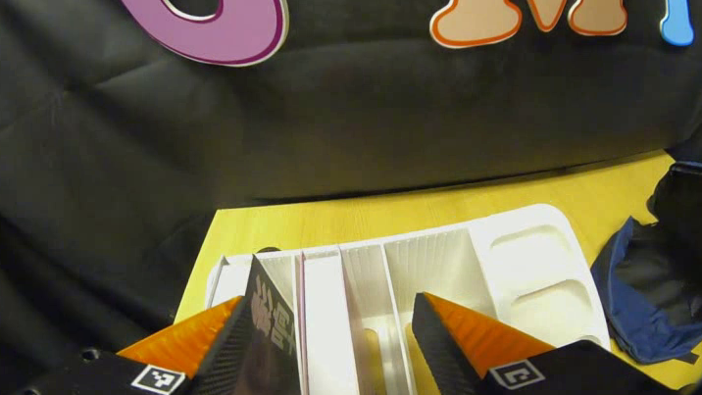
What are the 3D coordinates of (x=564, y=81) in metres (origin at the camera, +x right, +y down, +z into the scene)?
(0.294, -0.166, 0.325)

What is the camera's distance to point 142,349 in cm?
8.4

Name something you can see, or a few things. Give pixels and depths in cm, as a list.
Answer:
- dark-covered book (270, 359): 19.2 cm
- white bookshelf (487, 271): 23.9 cm
- white book (330, 344): 15.3 cm

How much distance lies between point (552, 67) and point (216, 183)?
1.720 ft

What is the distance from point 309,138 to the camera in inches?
15.85

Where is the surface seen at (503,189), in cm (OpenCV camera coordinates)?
(27.5, -1.1, 51.9)

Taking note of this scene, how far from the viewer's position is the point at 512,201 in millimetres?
502

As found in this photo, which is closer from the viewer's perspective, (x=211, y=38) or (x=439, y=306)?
(x=439, y=306)

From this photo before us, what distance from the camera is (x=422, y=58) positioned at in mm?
305

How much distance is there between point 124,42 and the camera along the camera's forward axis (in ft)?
0.84

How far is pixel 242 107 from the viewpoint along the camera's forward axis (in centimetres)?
35.4

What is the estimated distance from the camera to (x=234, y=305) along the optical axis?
14.2 centimetres

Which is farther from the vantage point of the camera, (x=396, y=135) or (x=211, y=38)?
(x=396, y=135)

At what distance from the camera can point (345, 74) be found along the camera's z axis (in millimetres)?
320

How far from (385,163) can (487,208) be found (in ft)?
0.67

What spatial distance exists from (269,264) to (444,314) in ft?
0.58

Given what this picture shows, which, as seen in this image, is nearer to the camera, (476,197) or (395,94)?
(395,94)

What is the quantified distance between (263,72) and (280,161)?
15.8cm
